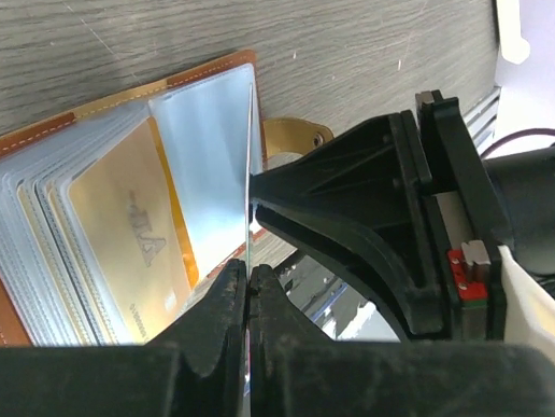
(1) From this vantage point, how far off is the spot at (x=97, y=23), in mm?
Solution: 165 millimeters
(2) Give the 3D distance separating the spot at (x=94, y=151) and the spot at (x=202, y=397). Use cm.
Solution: 12.2 centimeters
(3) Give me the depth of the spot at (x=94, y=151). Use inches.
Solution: 5.8 inches
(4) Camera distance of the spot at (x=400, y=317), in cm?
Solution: 18.3 centimeters
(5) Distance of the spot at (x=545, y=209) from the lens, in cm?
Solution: 16.4 centimeters
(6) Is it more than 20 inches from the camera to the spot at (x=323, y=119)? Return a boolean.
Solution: False
